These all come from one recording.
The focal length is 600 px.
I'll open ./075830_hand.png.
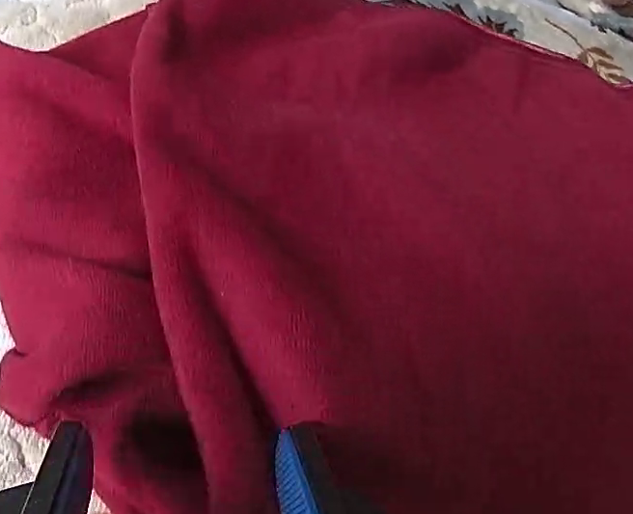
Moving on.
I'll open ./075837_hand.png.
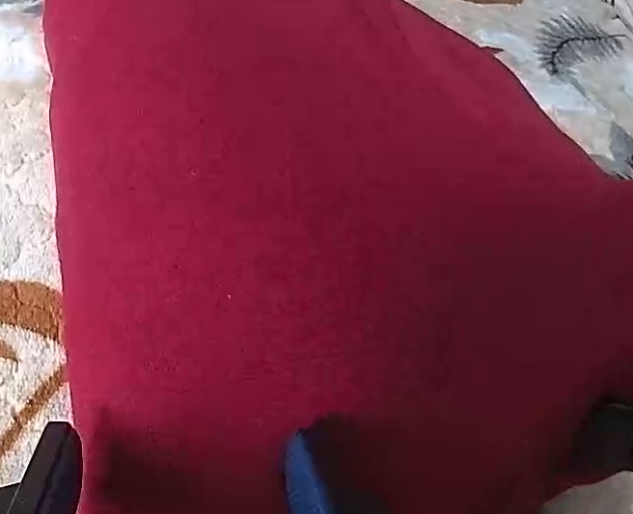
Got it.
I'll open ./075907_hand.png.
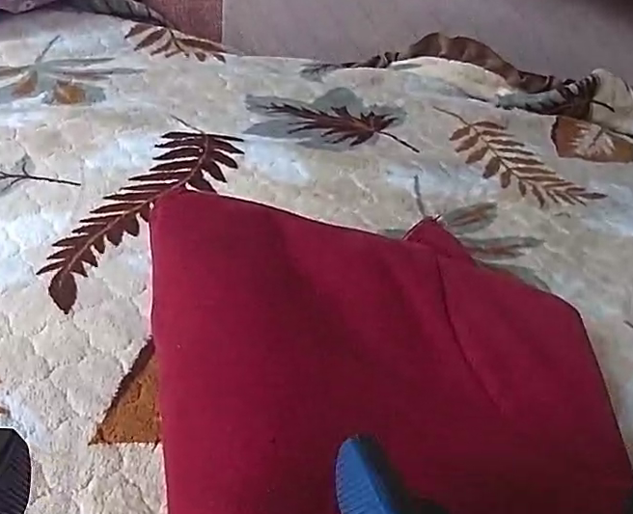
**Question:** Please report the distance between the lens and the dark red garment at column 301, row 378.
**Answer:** 21.2 cm

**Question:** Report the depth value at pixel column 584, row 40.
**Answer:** 71.0 cm

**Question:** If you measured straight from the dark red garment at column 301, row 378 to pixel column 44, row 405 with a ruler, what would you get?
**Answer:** 12.0 cm

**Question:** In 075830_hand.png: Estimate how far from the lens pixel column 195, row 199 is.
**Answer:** 15.0 cm

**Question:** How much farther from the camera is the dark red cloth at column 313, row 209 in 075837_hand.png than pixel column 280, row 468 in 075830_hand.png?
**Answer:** 2.9 cm

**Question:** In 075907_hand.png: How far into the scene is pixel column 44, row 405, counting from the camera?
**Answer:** 23.9 cm

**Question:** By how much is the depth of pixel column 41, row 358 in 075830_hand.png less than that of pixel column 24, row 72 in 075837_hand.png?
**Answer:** 9.1 cm

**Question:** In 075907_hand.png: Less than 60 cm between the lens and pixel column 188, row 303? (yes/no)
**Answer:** Yes

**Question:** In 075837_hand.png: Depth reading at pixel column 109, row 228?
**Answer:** 13.8 cm

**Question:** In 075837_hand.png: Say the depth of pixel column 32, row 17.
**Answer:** 24.5 cm

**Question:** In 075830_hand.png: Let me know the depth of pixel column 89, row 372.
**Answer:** 12.8 cm

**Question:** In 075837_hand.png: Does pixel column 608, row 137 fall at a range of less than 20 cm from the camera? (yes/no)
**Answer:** No

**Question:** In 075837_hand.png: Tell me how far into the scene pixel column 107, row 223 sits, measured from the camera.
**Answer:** 13.9 cm

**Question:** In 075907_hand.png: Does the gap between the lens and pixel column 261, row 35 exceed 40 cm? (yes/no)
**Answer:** Yes

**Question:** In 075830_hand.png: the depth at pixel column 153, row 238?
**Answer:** 14.3 cm

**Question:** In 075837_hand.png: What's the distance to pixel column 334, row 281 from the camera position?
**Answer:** 13.7 cm

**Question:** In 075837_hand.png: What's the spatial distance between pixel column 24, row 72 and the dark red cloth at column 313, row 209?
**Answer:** 15.7 cm

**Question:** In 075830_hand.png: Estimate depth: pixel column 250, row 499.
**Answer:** 12.5 cm

